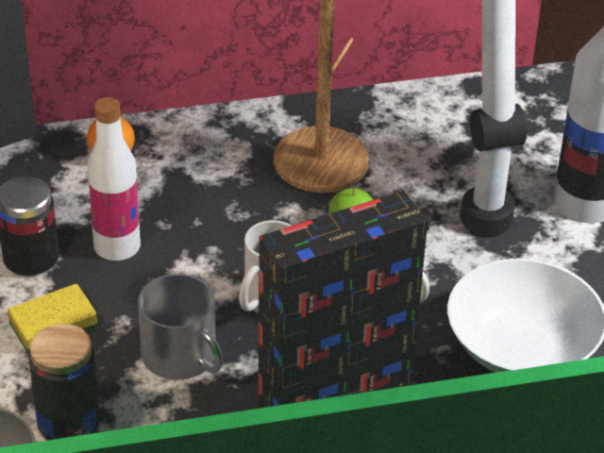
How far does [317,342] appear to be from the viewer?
1892 mm

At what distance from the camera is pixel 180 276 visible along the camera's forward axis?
2.045 metres

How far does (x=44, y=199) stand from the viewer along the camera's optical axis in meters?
2.102

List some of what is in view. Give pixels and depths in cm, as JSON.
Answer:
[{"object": "jar", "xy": [27, 226], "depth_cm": 210.1}, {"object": "box", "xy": [341, 302], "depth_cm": 186.7}]

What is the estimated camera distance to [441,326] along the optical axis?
2.117 meters

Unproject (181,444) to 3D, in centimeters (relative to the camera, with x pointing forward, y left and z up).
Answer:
(168.7, 11.9, -21.6)

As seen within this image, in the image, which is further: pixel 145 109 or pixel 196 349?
pixel 145 109

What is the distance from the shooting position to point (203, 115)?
2.409 meters

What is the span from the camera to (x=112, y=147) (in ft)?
6.824

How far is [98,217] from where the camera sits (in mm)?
2146

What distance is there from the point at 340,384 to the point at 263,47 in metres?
0.876

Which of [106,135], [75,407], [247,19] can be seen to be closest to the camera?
[75,407]

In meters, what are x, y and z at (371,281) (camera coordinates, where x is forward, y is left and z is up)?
(1.868, -0.076, -0.060)

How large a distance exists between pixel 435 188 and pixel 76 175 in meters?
0.486

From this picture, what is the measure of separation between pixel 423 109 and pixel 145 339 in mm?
623

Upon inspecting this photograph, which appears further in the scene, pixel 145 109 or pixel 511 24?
pixel 145 109

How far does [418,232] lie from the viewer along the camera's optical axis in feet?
6.072

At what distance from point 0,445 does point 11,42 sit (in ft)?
1.606
